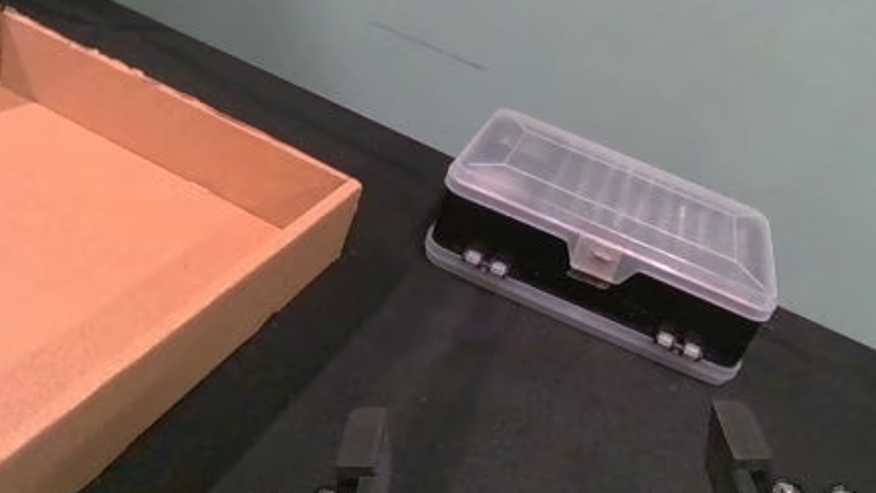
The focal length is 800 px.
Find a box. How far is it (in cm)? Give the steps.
Position in the image: (640, 257)
Edge pixels: (446, 177), (772, 313)
Span in the image = sqrt((772 - 446)^2 + (313 - 177)^2) = 353 px
True span ≈ 15.5 cm
Distance from the camera = focal length * true span / span in the image = 800 * 15.5 / 353 = 35.1 cm
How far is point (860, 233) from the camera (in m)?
0.67
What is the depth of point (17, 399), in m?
0.24
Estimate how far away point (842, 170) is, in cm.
65.2
